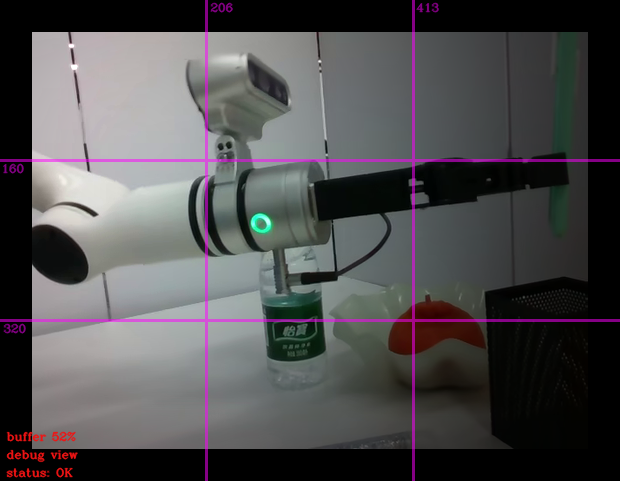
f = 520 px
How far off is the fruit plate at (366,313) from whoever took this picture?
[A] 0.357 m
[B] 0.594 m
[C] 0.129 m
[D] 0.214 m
B
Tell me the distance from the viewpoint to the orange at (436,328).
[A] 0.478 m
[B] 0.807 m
A
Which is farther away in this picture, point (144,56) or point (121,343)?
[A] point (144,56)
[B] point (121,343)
A
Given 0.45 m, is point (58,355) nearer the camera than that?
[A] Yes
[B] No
B
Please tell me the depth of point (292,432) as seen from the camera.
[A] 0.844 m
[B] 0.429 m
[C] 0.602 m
B
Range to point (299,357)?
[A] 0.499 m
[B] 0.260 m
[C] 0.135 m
A
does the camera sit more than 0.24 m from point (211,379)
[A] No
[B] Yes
B
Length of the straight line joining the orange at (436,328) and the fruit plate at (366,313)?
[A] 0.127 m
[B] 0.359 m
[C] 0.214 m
A
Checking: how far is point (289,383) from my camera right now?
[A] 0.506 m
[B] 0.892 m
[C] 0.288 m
A
